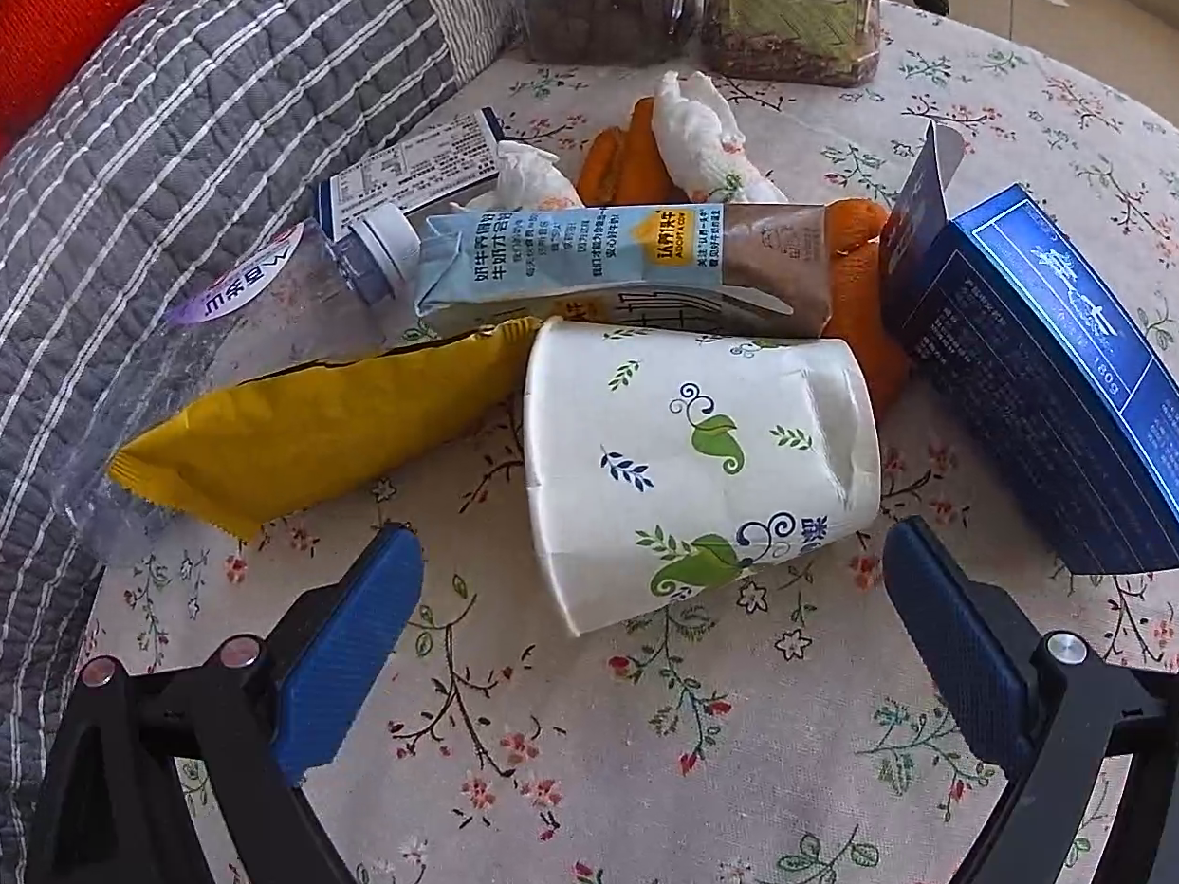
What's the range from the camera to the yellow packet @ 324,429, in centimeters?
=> ~13.5 cm.
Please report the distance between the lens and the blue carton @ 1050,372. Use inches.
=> ~4.6 in.
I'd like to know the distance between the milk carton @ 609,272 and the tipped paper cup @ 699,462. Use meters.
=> ~0.055 m.
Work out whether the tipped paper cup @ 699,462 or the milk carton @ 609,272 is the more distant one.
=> The milk carton.
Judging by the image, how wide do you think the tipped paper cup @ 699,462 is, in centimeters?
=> ~8.0 cm.
